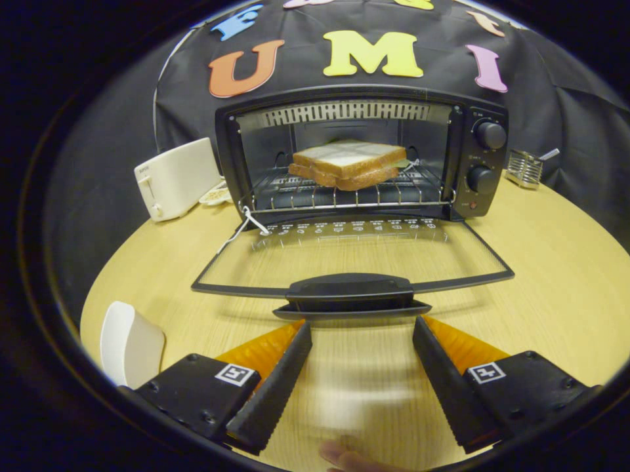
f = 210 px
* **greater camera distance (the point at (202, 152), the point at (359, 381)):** The point at (202, 152)
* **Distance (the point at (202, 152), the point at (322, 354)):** 54.7 cm
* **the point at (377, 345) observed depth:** 13.6 cm
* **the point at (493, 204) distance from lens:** 29.0 cm
